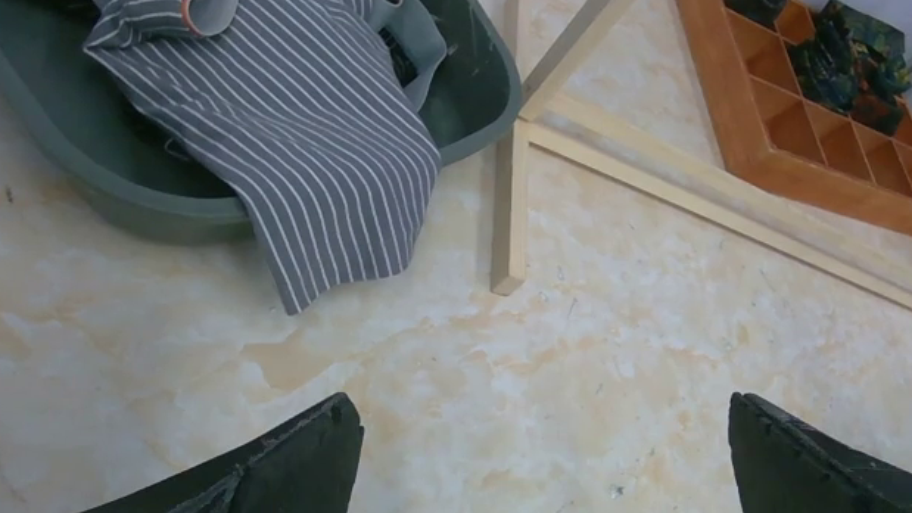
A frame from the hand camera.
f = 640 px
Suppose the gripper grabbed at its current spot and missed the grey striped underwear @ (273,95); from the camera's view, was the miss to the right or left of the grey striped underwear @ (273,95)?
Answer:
right
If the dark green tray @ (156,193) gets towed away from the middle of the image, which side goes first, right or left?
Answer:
left
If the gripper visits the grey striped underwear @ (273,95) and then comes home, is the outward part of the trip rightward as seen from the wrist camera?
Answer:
no
